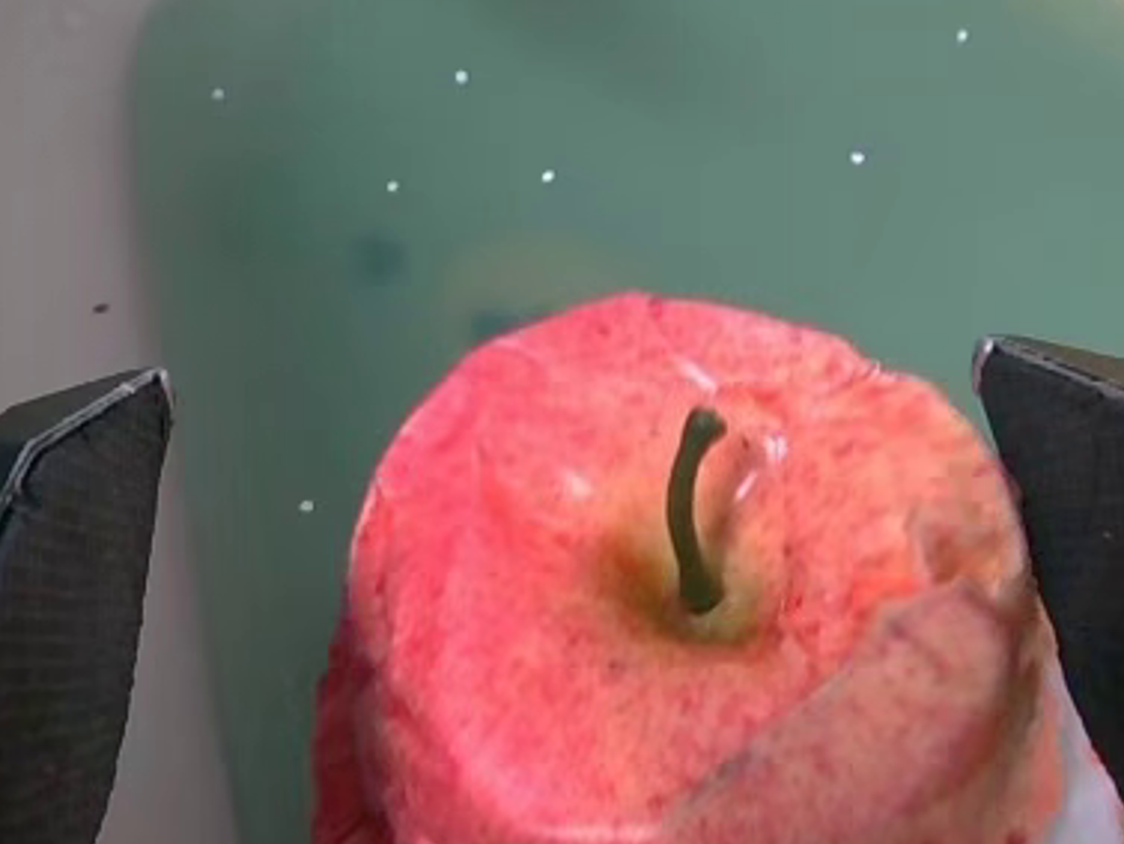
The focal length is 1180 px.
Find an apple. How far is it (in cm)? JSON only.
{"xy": [699, 750], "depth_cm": 7.9}
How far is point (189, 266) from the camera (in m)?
0.213
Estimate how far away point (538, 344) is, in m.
0.108
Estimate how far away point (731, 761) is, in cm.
7.8
